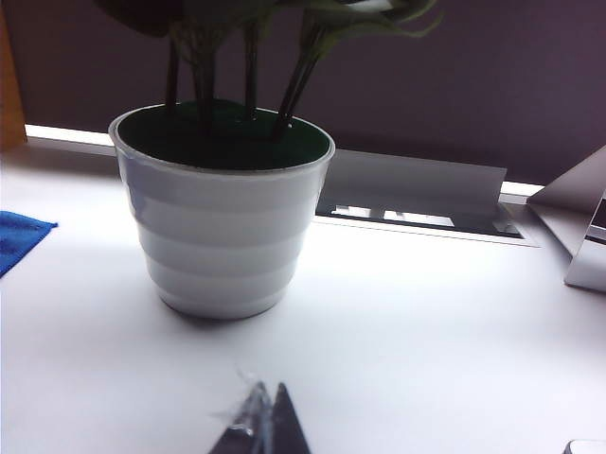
Would you need to slide right to line up with the white plant pot located at (222,227)? Return a boolean.
False
What advance is still needed to bring the fingertips level with the blue cloth located at (20,236) in metres?
0.287 metres
Give the lateral move that would center the gripper on the blue cloth located at (20,236). Give it in metres.
0.269 metres to the left
Can you tell how far the white plant pot located at (222,227) is from the camera in metres?
0.285 metres
